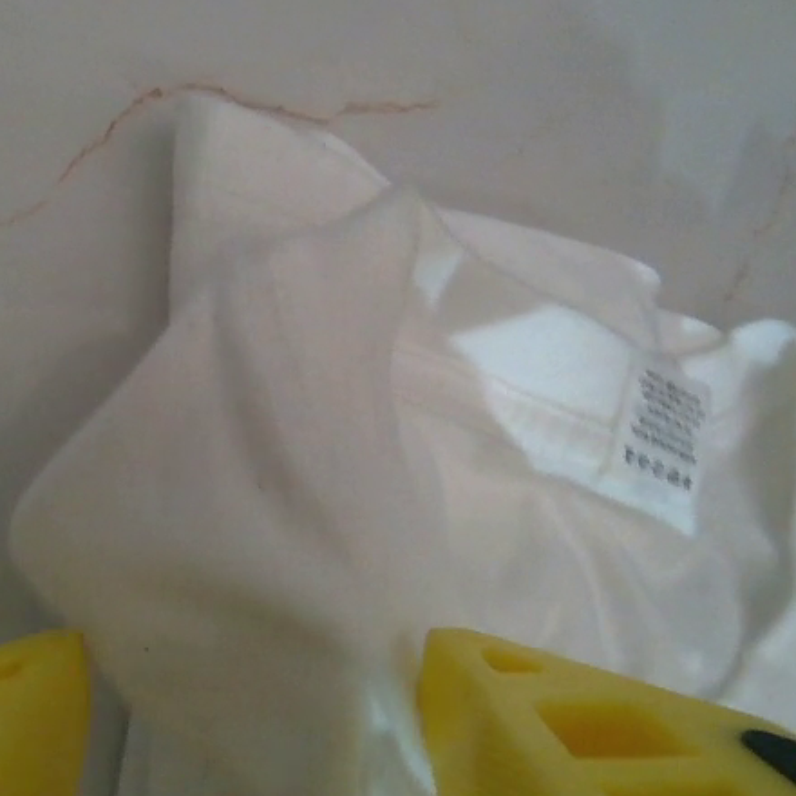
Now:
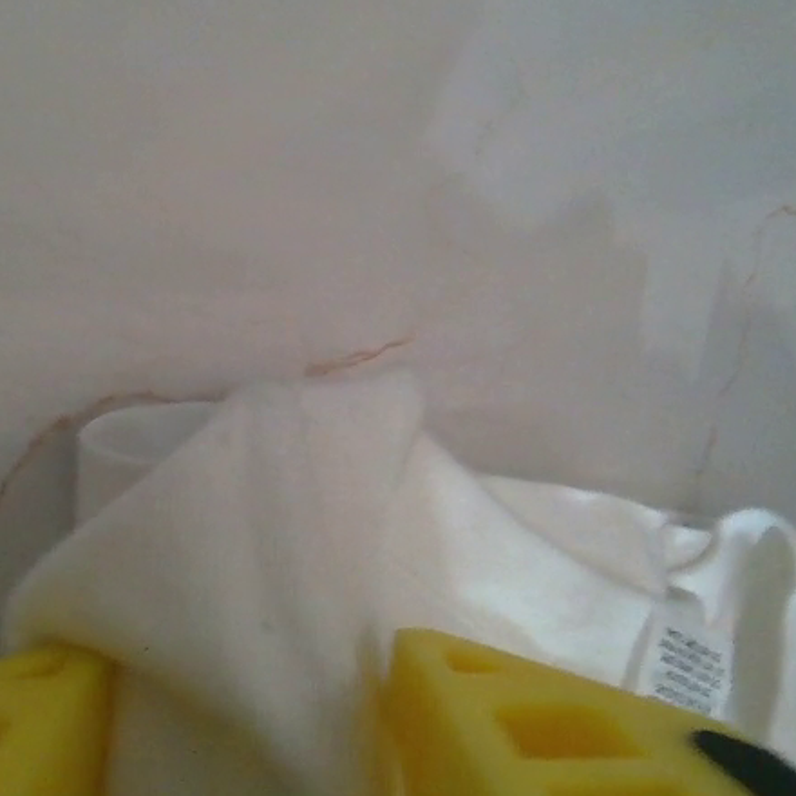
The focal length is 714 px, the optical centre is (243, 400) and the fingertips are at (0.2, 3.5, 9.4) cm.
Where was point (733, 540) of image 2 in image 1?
[751, 347]
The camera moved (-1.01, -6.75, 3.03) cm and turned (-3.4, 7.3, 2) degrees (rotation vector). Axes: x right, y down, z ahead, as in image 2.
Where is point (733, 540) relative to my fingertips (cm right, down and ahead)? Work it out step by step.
Match in image 1: (751, 347)
Lens distortion: small
Corrected for the turn = (751, 347) rotated by (3.4, -7.3, -2) degrees = (625, 295)
Parallax in y = 295 - 540 = -245 px
Pixels from centre = 295 - 400 = -105 px
Depth = (focal length * move down - pixels from centre * move ahead) / parallax = (714 * (-6.75) - (-105) * 3.03) / (-245) = (-4819.5 - (-318.15)) / (-245) = -4501.35 / (-245) = 18.4 cm
Right of the camera: about 12.8 cm
Down from the camera: about 3.6 cm
Offset = (right, down, depth) - fingertips = (12.8, 3.6, 18.4) - (0.2, 3.5, 9.4) = (12.6, 0.1, 9.0) cm
Between the fingers? no
